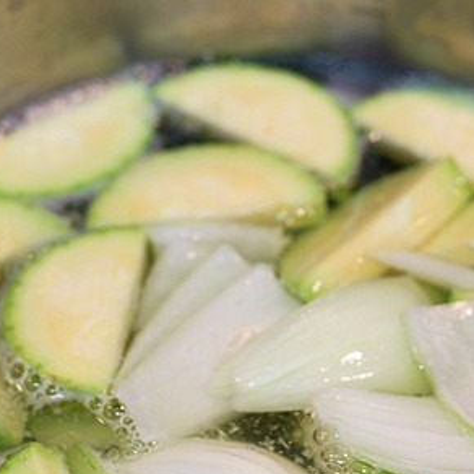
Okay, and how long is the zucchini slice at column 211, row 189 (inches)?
I make the zucchini slice at column 211, row 189 about 2.3 inches.
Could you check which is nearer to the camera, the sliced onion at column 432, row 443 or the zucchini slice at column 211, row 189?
The sliced onion, by the look of it.
